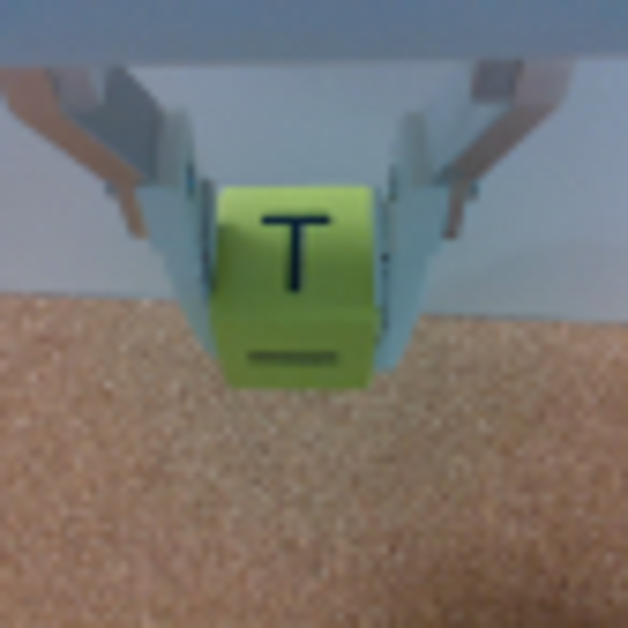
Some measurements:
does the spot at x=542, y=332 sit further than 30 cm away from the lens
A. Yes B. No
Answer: A. Yes
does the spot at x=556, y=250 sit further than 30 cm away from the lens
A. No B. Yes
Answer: B. Yes
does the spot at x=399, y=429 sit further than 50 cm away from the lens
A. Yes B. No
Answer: B. No
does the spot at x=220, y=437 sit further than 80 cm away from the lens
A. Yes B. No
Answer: B. No
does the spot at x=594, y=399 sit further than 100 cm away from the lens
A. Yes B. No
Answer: B. No
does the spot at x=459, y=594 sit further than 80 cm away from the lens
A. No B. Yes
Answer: A. No
